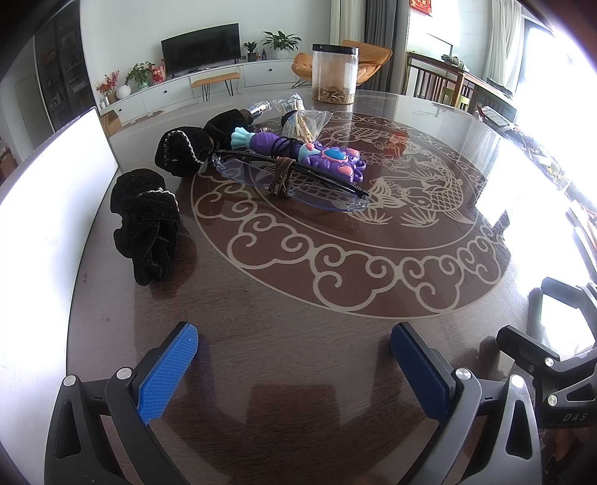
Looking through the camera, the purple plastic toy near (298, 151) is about 0.18 meters away.
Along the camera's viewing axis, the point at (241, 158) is 0.20 meters out.
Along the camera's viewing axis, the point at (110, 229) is 0.17 meters out.
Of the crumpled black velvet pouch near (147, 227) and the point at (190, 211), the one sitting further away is the point at (190, 211).
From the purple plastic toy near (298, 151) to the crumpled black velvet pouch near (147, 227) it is 0.13 meters.
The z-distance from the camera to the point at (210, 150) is 0.18 meters.
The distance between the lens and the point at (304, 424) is 0.09 meters.
